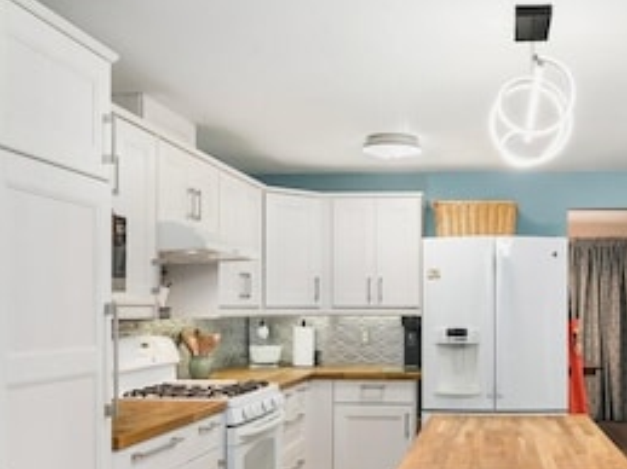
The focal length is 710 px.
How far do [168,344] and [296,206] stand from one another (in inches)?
57.8

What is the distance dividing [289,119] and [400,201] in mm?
1340

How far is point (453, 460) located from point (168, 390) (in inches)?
81.4

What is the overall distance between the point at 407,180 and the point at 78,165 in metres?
3.34

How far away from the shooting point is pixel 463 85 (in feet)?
10.7

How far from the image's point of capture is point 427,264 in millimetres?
4393

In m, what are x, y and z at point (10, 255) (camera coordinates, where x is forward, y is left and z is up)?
(2.01, 0.74, -0.06)

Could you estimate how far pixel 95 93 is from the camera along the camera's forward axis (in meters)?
2.47

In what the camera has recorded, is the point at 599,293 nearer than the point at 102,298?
No

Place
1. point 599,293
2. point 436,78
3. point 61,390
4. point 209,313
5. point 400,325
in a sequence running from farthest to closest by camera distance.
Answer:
point 599,293
point 400,325
point 209,313
point 436,78
point 61,390

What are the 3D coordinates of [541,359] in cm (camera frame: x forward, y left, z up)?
(412, -140, -77)

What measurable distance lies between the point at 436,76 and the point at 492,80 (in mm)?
255

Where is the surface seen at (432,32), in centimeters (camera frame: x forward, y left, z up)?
(267, -46, 75)

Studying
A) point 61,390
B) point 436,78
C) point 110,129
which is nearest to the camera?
point 61,390

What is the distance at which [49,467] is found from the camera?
82.0 inches

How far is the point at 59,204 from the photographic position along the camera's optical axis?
2.22 meters

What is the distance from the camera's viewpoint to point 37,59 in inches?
85.9

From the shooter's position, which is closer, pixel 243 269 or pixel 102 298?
pixel 102 298

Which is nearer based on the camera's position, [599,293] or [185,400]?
[185,400]

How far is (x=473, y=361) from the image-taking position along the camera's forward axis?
14.0ft

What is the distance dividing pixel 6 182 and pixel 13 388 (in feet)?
1.71

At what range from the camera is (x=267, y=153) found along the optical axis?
4946 millimetres

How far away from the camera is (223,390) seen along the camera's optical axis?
3585 mm
